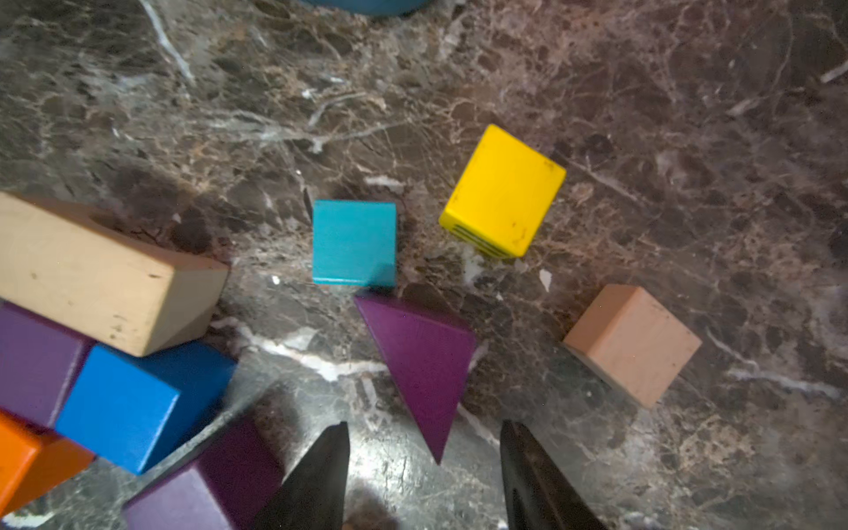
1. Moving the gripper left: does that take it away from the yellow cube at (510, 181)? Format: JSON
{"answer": true}
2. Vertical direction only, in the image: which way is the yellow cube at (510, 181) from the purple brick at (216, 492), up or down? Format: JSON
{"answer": "up"}
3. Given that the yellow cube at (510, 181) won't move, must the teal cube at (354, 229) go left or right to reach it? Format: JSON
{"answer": "right"}
